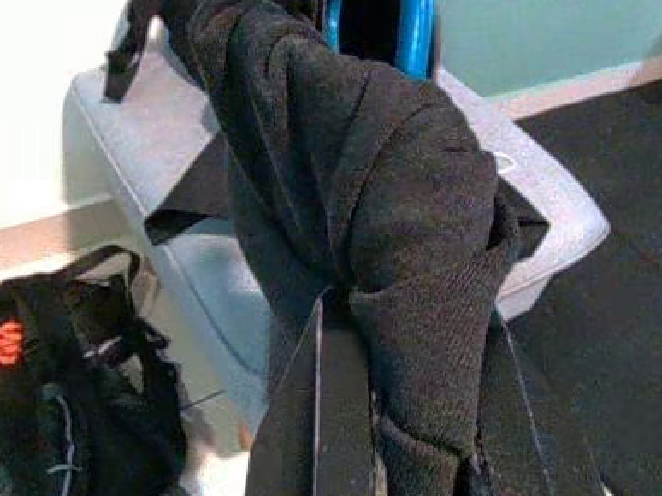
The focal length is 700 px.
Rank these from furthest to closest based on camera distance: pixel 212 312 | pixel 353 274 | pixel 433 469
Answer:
1. pixel 212 312
2. pixel 353 274
3. pixel 433 469

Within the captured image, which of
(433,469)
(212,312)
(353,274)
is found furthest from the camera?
(212,312)

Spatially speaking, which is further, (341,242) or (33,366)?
(33,366)

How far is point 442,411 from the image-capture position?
70 mm

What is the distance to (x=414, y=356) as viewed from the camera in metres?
0.073

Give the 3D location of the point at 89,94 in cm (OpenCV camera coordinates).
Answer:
(-33.2, -21.1, 94.9)

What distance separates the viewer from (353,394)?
0.242 feet

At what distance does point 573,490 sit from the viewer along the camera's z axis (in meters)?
0.066

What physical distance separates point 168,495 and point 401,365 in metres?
0.895

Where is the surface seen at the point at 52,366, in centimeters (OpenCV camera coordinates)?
(-35.3, 14.9, 89.7)

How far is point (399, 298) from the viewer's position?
0.259 feet

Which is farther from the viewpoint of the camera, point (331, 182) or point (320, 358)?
point (331, 182)

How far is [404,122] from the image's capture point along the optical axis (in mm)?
93

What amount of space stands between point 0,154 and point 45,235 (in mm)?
159

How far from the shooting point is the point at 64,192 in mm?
1089

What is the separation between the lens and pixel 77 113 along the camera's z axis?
1.016 m

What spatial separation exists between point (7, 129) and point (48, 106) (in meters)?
0.062

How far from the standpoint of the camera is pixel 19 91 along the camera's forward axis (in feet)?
3.070

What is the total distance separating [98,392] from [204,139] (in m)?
0.357

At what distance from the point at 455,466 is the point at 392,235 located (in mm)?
28

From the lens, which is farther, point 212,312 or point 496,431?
point 212,312

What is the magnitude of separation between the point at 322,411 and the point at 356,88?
5.6cm

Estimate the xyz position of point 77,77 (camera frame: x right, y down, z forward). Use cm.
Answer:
(-35.8, -24.1, 97.2)
